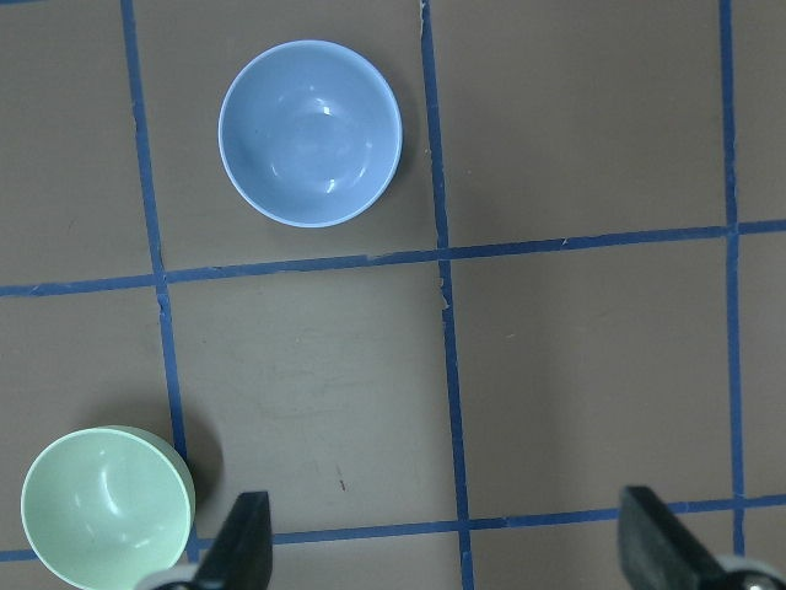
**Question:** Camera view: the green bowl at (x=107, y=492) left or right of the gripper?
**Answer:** To grasp the green bowl at (x=107, y=492), the jaws have to slide left.

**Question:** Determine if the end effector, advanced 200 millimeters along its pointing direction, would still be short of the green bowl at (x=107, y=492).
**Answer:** Yes

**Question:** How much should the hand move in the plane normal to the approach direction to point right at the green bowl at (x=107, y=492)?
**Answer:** To line the gripper up with the green bowl at (x=107, y=492) in its own frame, it should move 267 millimeters left and 150 millimeters down.

